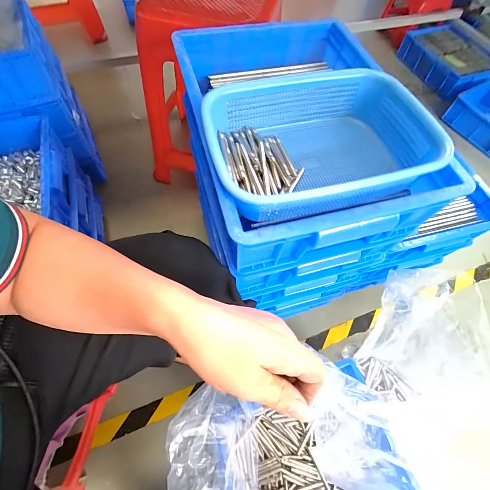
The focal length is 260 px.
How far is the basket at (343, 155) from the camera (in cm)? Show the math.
Opposite edges: (212, 165), (444, 130)
True size ~ 32.7 cm
Size in pixels = sqrt((444 - 212)**2 + (165 - 130)**2) = 235 px
Depth = focal length * true size / size in pixels = 260 * 32.7 / 235 = 36.2 cm
